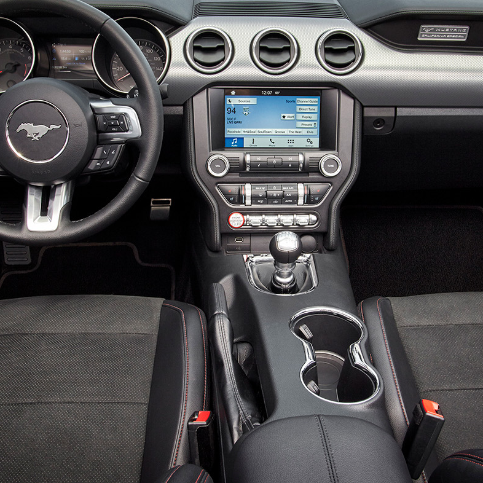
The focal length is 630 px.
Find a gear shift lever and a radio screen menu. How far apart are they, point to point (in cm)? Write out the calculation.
Gear shift lever: at (285, 260), depth: about 100.8 cm
Radio screen menu: at (271, 118), depth: about 116.3 cm
Difference across the image: about 25.3 cm
Depth difference = 116.3 - 100.8 = 15.5 cm
Distance = sqrt(difference across the image^2 + depth difference^2) = sqrt(25.3^2 + 15.5^2) = 29.7 cm
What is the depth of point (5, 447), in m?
0.834
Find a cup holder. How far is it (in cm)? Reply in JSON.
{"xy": [335, 355], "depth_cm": 101.7}
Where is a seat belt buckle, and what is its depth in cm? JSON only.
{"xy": [421, 435], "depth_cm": 79.0}
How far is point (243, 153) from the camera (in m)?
1.169
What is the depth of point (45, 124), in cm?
88.1
